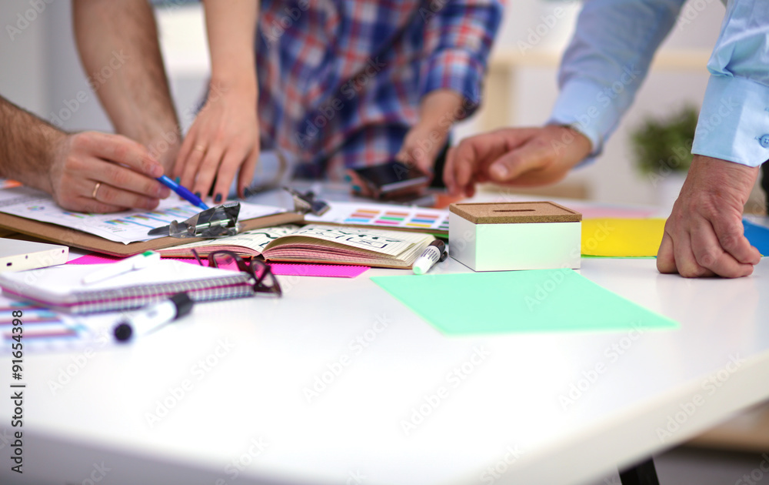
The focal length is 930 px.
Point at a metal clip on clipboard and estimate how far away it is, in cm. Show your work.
Pixel: (204, 223)
Endpoints: (148, 235), (237, 216)
Apparent size = √((237 − 148)² + (235 − 216)²) = 91 px
Real size ≈ 9.6 cm
Distance = focal length × real size / apparent size = 930 × 9.6 / 91 = 98.1 cm
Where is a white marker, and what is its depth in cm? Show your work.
Pixel: (153, 317)
Endpoints: (114, 335), (191, 299)
Apparent size = √((191 − 114)² + (335 − 299)²) = 85 px
Real size ≈ 6.7 cm
Distance = focal length × real size / apparent size = 930 × 6.7 / 85 = 73.3 cm
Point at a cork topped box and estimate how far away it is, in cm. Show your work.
Pixel: (514, 235)
Endpoints: (448, 232), (580, 239)
Apparent size = √((580 − 448)² + (239 − 232)²) = 132 px
Real size ≈ 13.3 cm
Distance = focal length × real size / apparent size = 930 × 13.3 / 132 = 93.7 cm
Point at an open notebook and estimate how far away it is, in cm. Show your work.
Pixel: (320, 245)
Endpoints: (161, 249), (426, 245)
Apparent size = √((426 − 161)² + (249 − 245)²) = 265 px
Real size ≈ 26.9 cm
Distance = focal length × real size / apparent size = 930 × 26.9 / 265 = 94.4 cm
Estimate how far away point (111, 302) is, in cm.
76.3
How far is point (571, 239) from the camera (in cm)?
93.3
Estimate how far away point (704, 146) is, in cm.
92.2
